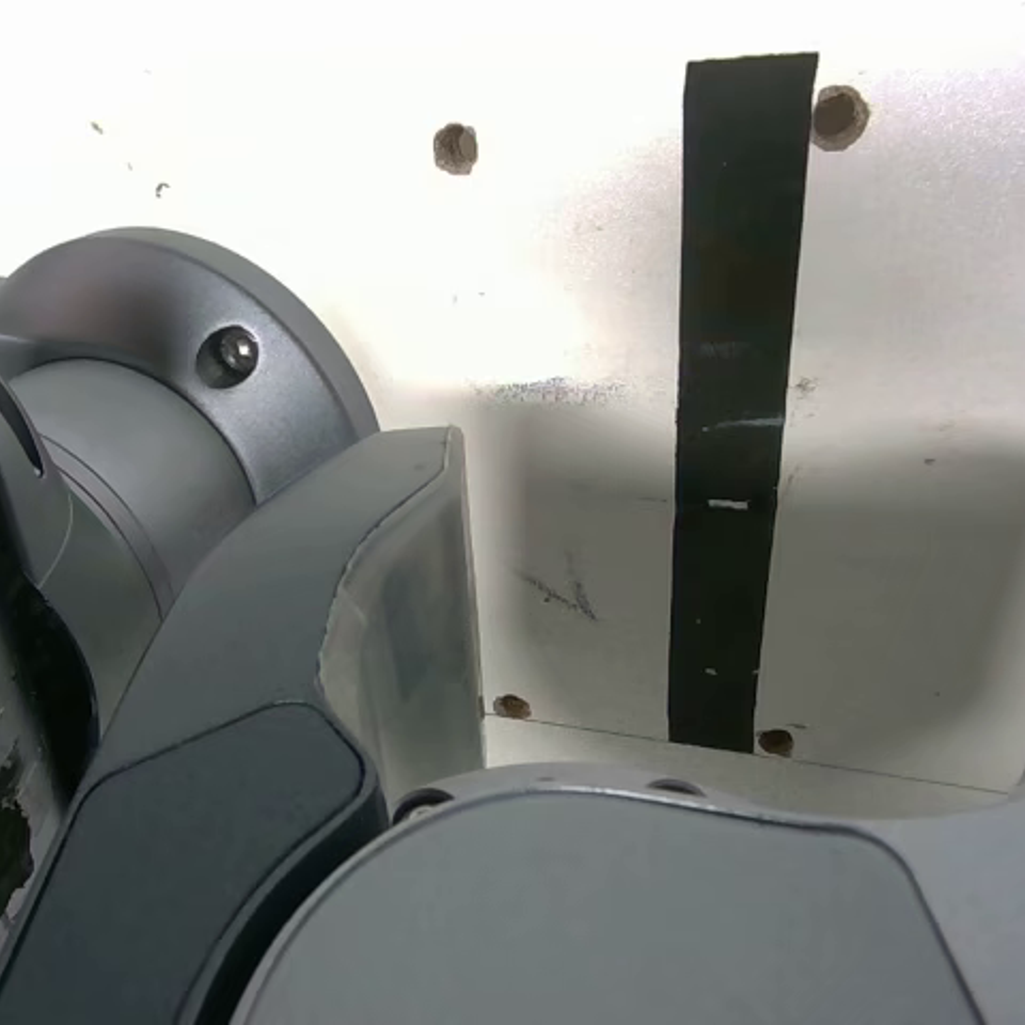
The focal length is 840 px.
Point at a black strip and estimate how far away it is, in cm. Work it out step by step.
Location: (735, 408)
Endpoints: (678, 395), (785, 404)
Size in pixels = √((785 − 678)² + (404 − 395)²) = 107 px
Real size ≈ 2.0 cm
Distance from the camera = focal length × real size ÷ size in pixels = 840 × 2.0 ÷ 107 = 15.7 cm
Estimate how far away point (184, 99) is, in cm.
16.3
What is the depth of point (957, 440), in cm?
15.1
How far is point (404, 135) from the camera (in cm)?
15.4
